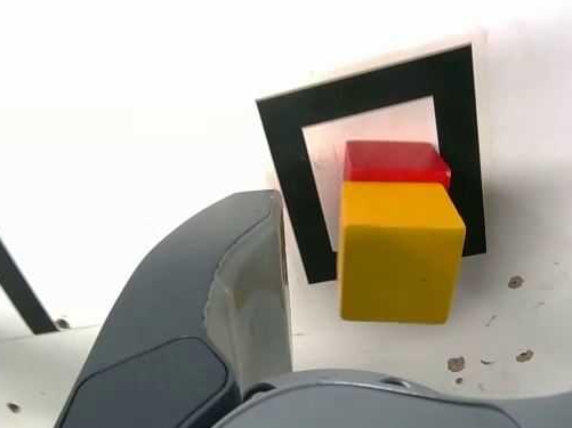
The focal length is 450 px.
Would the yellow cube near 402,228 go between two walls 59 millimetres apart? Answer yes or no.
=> Yes
